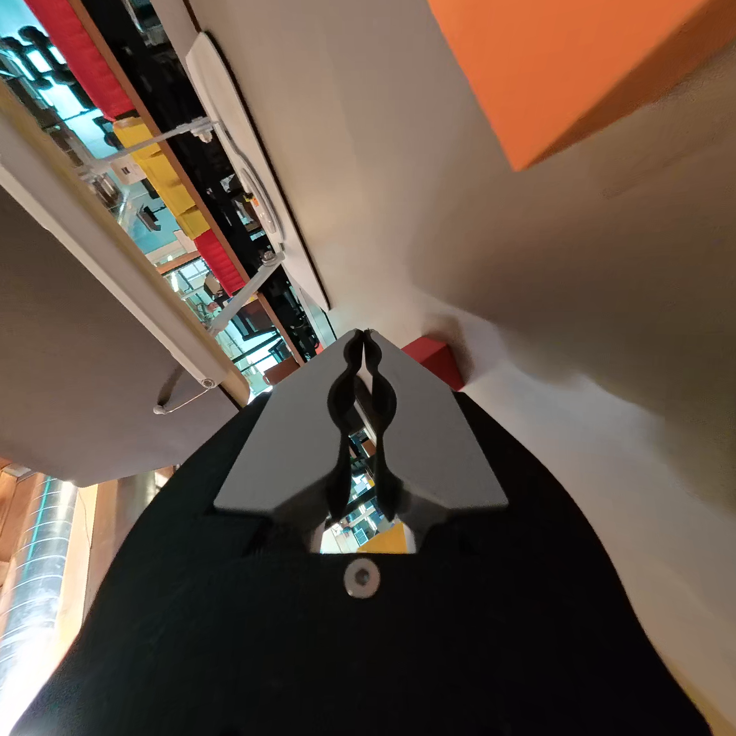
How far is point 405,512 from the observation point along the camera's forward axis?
72 mm

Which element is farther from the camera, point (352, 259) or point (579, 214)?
point (352, 259)

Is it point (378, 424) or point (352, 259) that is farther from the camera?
point (378, 424)

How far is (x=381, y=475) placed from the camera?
7.5 cm

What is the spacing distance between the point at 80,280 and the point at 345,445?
263 millimetres

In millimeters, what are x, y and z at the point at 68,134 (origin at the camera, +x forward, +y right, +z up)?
(3097, -3000, 2343)

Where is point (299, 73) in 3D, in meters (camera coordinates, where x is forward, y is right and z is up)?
(0.128, -0.028, 0.122)

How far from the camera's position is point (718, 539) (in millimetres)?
74

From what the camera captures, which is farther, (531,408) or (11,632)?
(11,632)

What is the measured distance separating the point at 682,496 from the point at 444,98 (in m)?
0.114

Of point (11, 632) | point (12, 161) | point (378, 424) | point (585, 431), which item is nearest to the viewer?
point (585, 431)

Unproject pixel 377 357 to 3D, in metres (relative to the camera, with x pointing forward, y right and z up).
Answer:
(0.117, 0.004, 0.004)

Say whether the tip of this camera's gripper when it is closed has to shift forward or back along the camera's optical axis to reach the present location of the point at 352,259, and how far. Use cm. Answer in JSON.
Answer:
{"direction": "forward", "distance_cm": 4.1}

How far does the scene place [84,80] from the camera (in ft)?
3.187

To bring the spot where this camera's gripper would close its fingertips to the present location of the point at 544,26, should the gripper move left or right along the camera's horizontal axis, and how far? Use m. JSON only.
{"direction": "right", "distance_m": 0.018}

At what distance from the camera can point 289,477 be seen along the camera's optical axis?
0.071 m

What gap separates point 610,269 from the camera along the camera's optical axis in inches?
2.47

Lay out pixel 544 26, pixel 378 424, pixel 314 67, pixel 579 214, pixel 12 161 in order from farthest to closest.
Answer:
pixel 378 424 → pixel 12 161 → pixel 314 67 → pixel 579 214 → pixel 544 26

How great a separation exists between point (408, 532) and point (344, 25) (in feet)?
0.847

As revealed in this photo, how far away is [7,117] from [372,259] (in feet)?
0.685

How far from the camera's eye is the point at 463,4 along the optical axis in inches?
1.42

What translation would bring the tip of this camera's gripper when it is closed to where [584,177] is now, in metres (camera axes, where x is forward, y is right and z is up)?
(-0.095, 0.041, 0.021)

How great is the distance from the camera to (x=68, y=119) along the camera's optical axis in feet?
9.737

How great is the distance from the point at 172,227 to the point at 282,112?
15.654 ft

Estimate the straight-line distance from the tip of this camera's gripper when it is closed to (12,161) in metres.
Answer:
0.215

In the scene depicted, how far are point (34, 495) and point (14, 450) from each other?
2.828 meters

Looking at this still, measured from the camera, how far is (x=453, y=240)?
0.100 m
